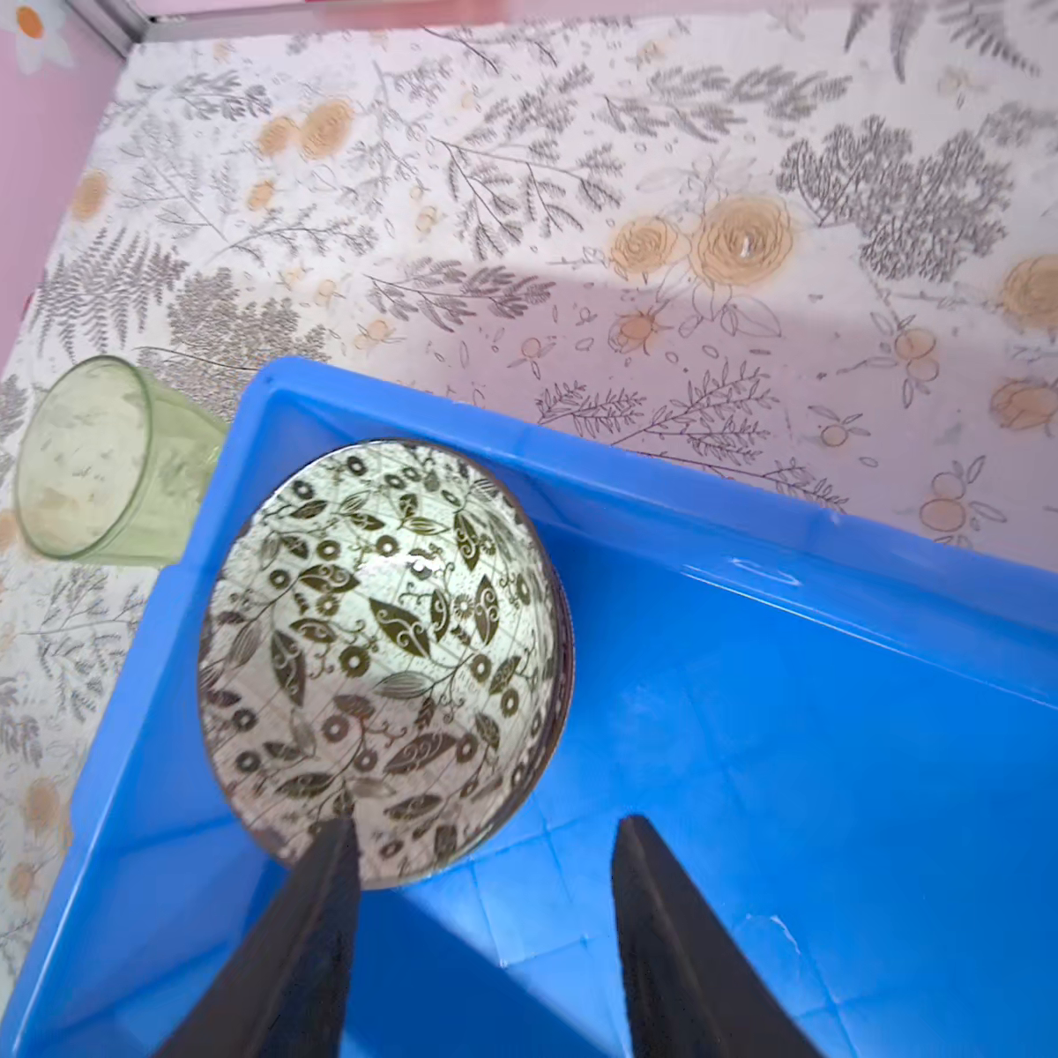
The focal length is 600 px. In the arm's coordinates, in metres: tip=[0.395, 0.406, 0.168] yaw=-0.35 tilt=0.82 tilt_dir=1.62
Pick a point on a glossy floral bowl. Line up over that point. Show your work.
Glossy floral bowl: pixel (386, 633)
Going straight down, the gripper lands at: (626, 761)
Gap right in the picture ≈ -0.079 m
Gap up in the picture ≈ 0.044 m
Picture right, in the arm's axes = (cos(yaw), sin(yaw)) = (cos(-0.35), sin(-0.35)) = (0.939, -0.343)
Picture up, in the arm's axes = (-sin(yaw), cos(yaw)) = (0.343, 0.939)
Move = gap right * picture right + gap up * picture up = -0.079 * (0.939, -0.343) + 0.044 * (0.343, 0.939) = (-0.059, 0.068) m
New position = tip + move = (0.395, 0.406) + (-0.059, 0.068) = (0.336, 0.474) m
Length of the move = sqrt((-0.059)^2 + 0.068^2) = 0.090 m
Lined up before the move (within 0.02 m)? 0.090 >= 0.02, so no
